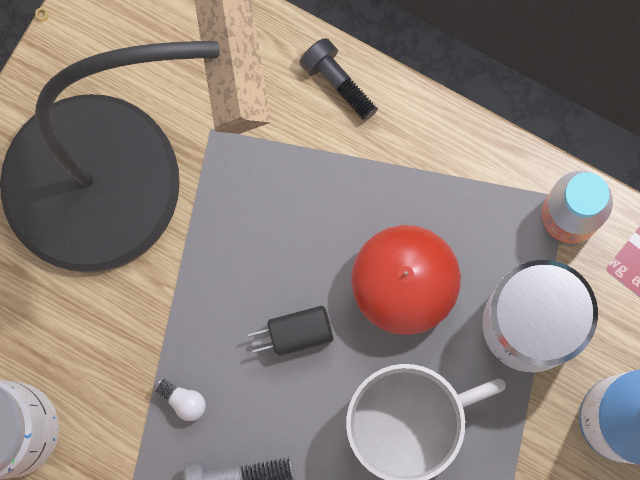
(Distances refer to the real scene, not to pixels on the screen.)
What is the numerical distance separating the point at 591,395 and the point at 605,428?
88 millimetres

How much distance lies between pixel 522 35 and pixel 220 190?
0.880m

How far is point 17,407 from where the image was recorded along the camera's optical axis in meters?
0.991

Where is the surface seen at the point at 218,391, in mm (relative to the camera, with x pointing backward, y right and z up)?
(-1086, -78, -117)

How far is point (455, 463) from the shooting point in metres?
1.068

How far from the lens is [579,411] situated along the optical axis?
1068 millimetres

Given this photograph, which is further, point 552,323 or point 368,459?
point 368,459

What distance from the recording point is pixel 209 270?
1.099 m

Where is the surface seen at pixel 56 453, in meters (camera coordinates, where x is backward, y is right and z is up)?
(-1.087, -0.204, -0.165)

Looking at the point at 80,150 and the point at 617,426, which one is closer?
the point at 617,426

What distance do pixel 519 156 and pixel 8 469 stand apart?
452 mm

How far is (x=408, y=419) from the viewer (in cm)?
107.0

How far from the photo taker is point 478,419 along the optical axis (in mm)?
1071

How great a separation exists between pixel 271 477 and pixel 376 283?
6.61 inches

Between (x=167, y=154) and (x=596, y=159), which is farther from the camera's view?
(x=596, y=159)

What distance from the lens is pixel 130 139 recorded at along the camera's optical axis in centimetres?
109.9

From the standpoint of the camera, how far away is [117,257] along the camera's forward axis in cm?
108.7
